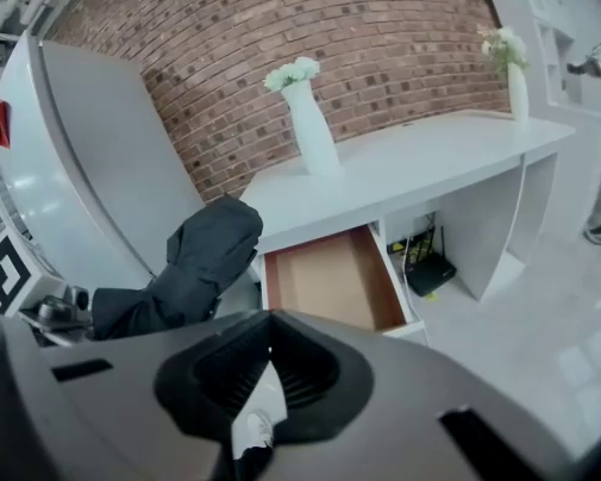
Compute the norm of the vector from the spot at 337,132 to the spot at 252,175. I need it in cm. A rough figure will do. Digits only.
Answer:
46
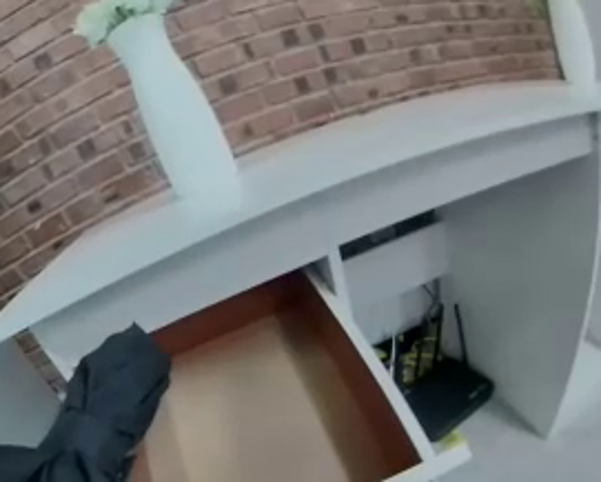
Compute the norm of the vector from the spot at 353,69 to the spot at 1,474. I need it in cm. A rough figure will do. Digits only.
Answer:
108
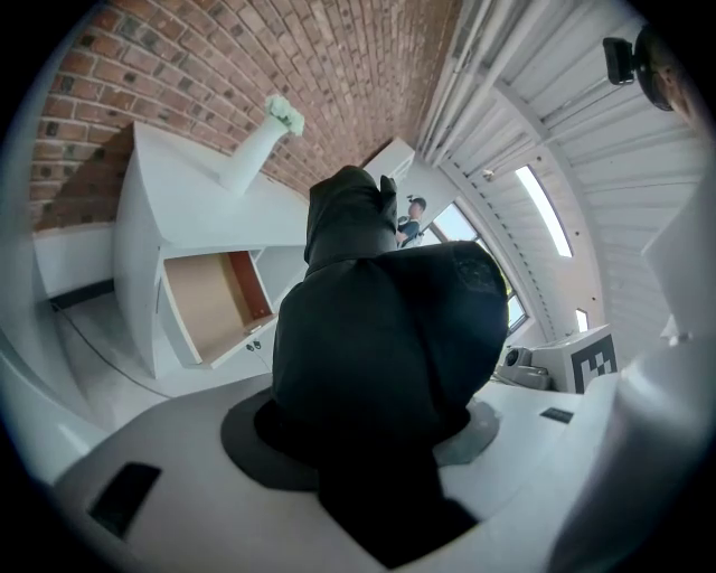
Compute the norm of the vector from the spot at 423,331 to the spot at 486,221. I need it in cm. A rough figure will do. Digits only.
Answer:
376
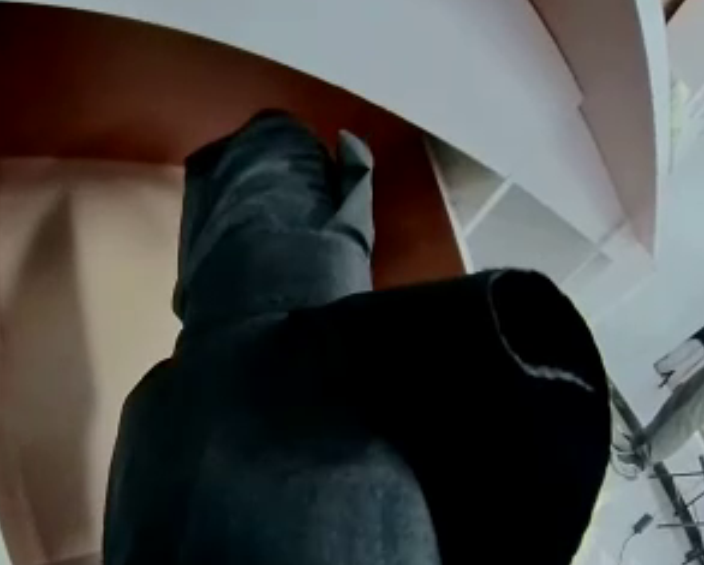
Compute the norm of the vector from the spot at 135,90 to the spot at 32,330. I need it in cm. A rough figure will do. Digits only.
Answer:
14
